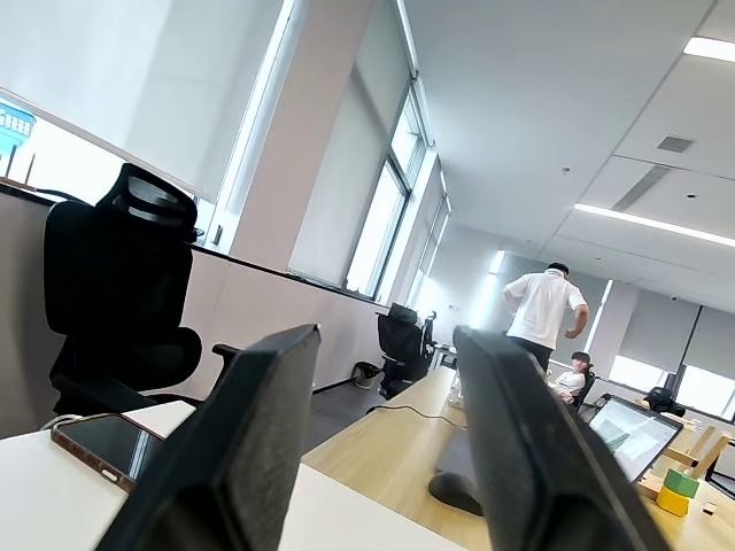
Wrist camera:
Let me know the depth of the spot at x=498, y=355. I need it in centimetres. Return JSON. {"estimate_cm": 7.4}
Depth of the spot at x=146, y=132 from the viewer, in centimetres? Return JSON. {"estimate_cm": 129.4}
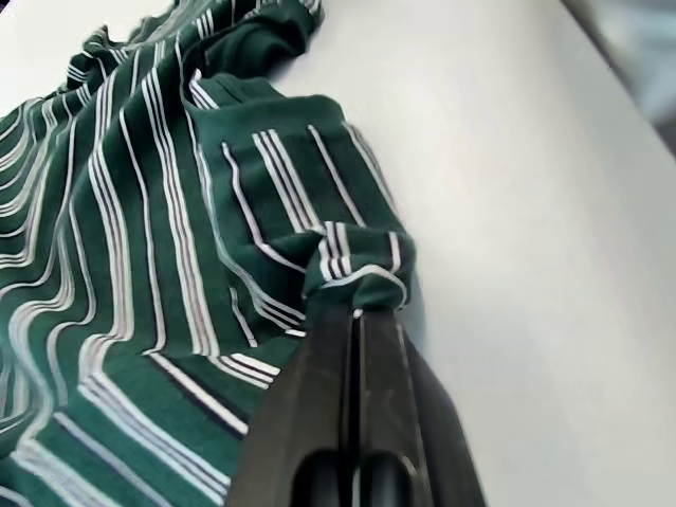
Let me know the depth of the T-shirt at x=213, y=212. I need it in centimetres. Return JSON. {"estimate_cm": 14.6}
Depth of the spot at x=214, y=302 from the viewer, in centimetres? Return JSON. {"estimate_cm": 13.4}
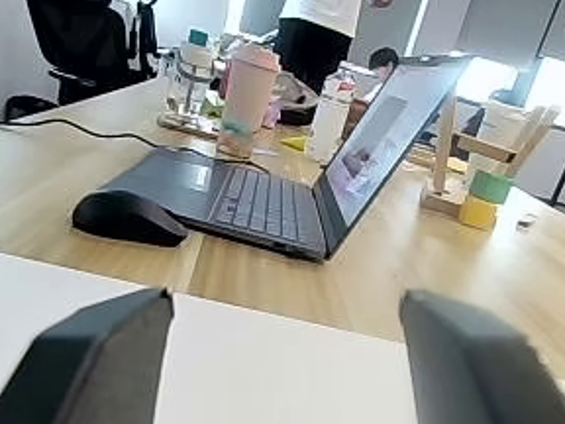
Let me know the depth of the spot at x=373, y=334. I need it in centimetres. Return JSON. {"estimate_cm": 42.5}
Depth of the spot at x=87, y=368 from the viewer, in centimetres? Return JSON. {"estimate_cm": 6.8}
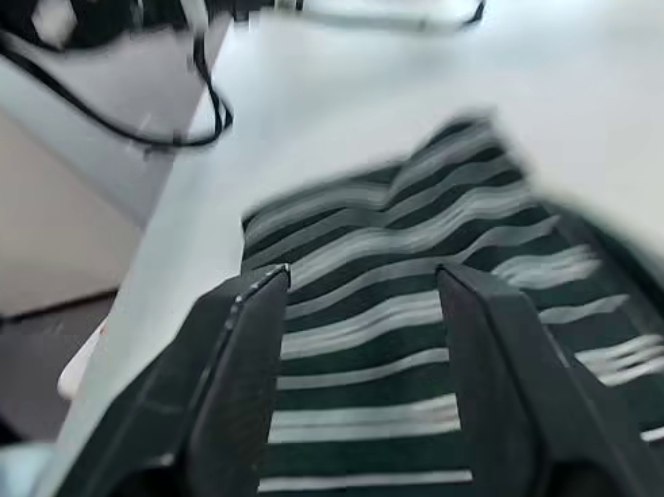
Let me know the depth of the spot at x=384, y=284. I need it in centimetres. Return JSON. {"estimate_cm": 19.0}
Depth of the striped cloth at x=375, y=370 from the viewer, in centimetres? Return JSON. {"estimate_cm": 16.3}
